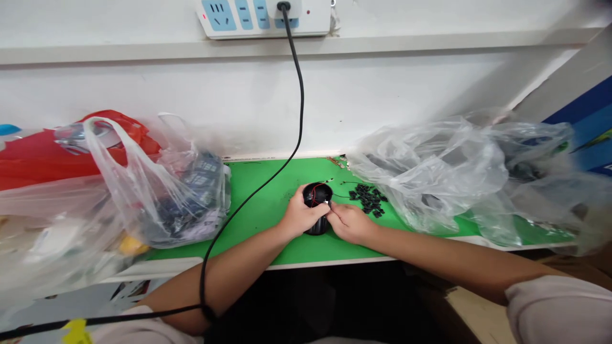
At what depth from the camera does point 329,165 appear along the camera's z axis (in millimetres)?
479

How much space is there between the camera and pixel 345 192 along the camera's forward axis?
0.397 m

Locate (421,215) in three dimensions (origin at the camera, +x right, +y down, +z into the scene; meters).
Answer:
(0.235, 0.122, 0.315)

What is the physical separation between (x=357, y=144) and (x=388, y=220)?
0.305 meters

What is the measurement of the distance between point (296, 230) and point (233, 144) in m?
0.379

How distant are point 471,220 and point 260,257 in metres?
0.427

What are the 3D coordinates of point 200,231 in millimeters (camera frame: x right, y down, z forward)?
(-204, 147, 282)

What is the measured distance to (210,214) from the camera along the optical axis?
0.971ft

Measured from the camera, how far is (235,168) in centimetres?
47.4

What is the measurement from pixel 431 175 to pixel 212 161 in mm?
491

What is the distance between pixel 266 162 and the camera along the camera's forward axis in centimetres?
48.3

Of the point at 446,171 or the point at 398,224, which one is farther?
the point at 398,224

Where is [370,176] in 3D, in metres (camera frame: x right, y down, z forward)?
(0.126, 0.012, 0.313)

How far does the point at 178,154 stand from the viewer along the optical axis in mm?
308

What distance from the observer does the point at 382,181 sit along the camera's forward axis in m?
0.292

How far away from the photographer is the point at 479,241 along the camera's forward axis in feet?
0.996

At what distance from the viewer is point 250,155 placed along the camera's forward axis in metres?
0.494

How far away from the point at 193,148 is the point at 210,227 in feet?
0.693

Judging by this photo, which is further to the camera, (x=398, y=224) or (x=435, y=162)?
(x=398, y=224)

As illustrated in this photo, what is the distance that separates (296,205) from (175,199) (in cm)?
19.6
